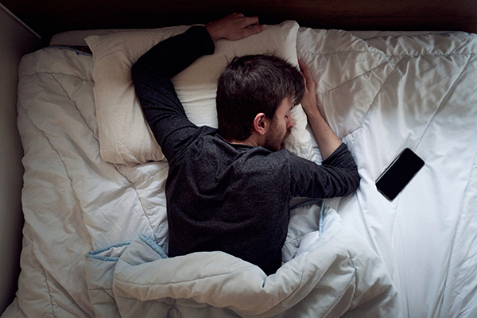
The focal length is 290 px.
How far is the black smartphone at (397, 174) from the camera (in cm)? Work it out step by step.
Opposite edges: (416, 154), (381, 194)
True span across the line of sight ~ 16.6 cm
Apparent span = sqrt((416 - 381)**2 + (194 - 154)**2) = 53 px
Distance from the camera = focal length * true span / apparent span = 290 * 16.6 / 53 = 90.8 cm
